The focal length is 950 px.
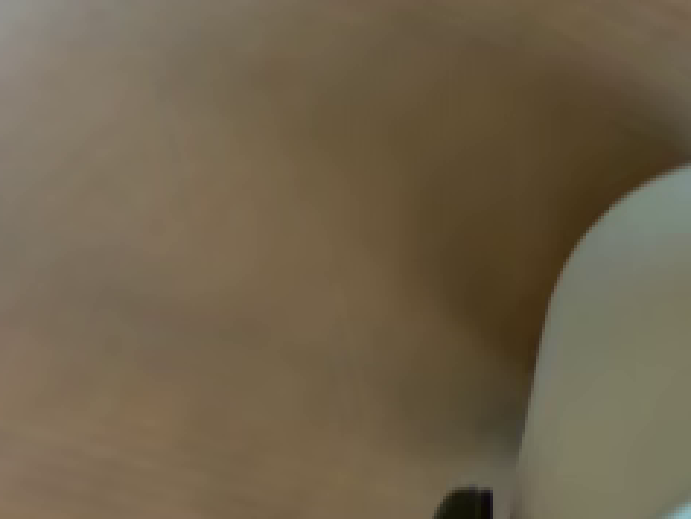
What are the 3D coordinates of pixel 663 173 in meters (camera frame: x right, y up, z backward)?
(0.050, 0.014, -0.144)

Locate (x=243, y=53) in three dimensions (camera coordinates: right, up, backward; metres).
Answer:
(-0.014, 0.028, -0.133)

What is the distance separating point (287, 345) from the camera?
144mm

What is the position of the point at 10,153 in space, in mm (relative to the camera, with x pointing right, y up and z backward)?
(-43, 14, -133)

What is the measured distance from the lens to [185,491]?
14.8 centimetres

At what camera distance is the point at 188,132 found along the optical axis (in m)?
0.135

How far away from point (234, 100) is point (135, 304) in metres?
0.032

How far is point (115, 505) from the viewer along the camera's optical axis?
0.483 feet

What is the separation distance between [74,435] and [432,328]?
53 millimetres

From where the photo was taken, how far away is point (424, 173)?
140 mm

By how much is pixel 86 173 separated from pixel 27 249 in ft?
0.042

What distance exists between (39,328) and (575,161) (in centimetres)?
8.0

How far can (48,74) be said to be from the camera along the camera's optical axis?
0.131m

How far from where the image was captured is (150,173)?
0.446 feet

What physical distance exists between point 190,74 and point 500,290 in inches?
2.17

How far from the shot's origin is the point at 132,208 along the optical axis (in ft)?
0.449

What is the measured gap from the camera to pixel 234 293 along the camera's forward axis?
0.464 feet
